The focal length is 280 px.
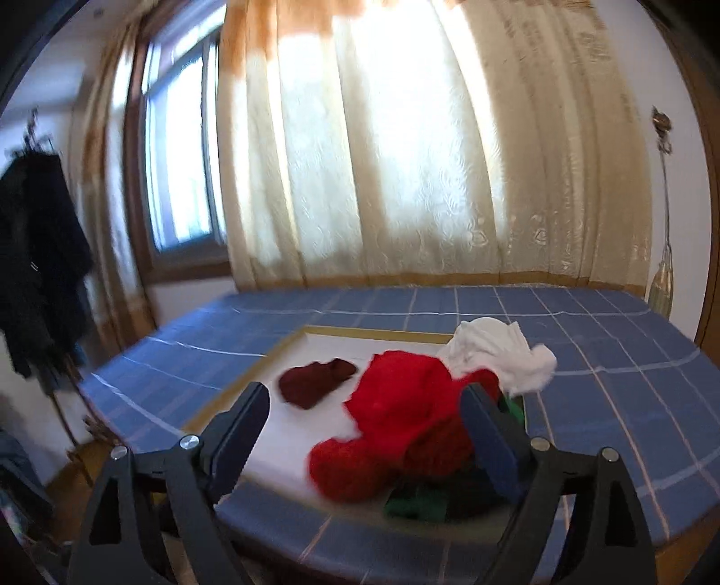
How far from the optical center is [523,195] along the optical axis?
0.453 metres

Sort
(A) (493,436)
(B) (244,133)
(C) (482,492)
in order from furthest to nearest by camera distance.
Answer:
(B) (244,133)
(C) (482,492)
(A) (493,436)

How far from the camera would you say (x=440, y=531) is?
0.133 meters

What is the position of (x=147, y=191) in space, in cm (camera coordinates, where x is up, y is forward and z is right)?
(59.5, 97.9, -108.5)

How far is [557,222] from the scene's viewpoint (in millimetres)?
454

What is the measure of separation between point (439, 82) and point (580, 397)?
590 mm

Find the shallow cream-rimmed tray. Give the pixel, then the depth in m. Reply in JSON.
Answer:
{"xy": [252, 373], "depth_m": 0.326}

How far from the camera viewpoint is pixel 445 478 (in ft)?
0.467

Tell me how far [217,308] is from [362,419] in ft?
2.038

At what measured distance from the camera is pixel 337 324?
493 millimetres

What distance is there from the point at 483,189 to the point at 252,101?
62.3 centimetres

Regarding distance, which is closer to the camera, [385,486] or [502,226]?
[385,486]

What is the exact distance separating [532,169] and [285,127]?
1.851ft

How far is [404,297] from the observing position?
581mm

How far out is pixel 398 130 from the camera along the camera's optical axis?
1.596ft

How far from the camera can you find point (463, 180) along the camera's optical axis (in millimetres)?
487

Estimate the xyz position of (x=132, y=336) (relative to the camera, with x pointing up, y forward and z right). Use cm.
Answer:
(-13.4, 105.7, -119.4)

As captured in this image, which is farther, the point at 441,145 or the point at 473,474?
the point at 441,145
